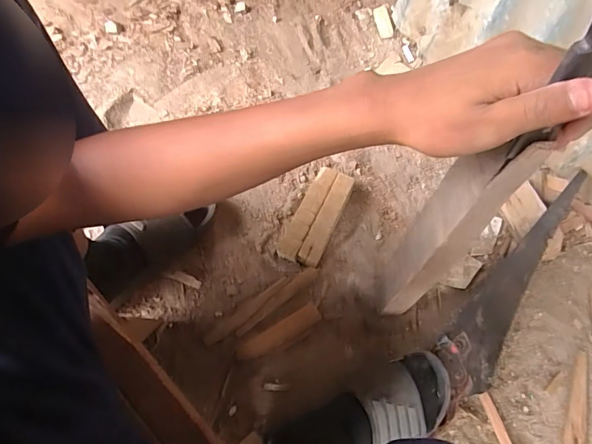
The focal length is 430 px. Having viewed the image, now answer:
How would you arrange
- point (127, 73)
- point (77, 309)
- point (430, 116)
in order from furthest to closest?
point (127, 73)
point (77, 309)
point (430, 116)

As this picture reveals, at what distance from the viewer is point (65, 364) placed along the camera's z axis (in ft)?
1.212

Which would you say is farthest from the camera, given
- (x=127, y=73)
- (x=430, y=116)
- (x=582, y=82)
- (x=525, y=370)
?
(x=127, y=73)

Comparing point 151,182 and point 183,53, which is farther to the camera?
point 183,53

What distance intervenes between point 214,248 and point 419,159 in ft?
1.247

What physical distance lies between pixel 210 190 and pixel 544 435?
1.984 feet

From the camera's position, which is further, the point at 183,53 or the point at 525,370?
the point at 183,53

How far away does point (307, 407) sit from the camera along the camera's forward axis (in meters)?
0.603

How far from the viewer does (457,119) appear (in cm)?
23.0

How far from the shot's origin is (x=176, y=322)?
2.056ft

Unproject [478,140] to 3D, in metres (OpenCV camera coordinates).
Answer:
(0.101, -0.045, 0.230)

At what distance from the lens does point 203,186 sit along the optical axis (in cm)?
31.1

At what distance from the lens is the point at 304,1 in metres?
0.872

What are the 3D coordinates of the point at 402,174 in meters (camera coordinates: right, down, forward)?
(0.183, -0.081, 0.726)

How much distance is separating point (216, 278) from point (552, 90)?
53.3 centimetres

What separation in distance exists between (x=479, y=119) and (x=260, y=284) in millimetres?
480

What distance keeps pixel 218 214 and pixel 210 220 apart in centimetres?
1.6

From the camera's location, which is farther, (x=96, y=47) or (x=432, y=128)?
(x=96, y=47)

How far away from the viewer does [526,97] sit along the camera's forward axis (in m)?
0.210

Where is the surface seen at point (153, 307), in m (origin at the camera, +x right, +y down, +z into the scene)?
(-0.207, 0.124, 0.636)

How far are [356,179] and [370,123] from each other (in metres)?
0.467

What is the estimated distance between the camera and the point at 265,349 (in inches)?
24.20

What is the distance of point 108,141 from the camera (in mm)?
311
